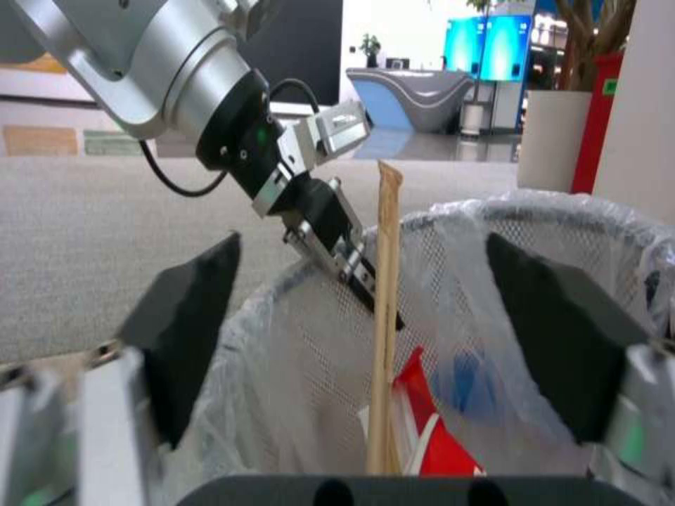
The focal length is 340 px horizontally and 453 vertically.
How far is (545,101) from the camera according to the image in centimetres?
149.9

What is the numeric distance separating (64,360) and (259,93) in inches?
27.89

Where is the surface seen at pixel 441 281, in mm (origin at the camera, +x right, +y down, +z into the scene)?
(78, 17, 256)

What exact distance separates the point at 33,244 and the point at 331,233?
140.8 cm

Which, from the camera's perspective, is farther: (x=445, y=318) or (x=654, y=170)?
(x=654, y=170)

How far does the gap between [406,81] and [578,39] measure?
457.1 cm

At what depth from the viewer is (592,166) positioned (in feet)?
4.31

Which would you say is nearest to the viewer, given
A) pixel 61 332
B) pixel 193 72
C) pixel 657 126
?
pixel 193 72

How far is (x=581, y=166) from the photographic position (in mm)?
1356

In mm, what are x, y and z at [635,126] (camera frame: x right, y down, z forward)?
(927, -291, 1054)

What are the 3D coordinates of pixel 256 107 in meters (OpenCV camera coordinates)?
(-0.056, -0.075, 0.237)

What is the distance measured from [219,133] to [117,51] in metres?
0.07

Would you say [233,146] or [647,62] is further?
[647,62]

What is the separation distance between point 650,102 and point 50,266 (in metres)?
1.85

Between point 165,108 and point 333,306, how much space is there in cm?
15.4

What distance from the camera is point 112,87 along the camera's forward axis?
215mm

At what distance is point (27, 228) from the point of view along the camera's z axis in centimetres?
127.8

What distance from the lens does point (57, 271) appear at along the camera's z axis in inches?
40.00

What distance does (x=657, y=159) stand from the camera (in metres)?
1.00

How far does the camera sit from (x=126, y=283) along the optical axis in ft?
3.23

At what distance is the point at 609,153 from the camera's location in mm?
1126

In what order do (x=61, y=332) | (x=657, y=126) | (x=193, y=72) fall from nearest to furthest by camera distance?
(x=193, y=72), (x=61, y=332), (x=657, y=126)

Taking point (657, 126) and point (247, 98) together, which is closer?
point (247, 98)
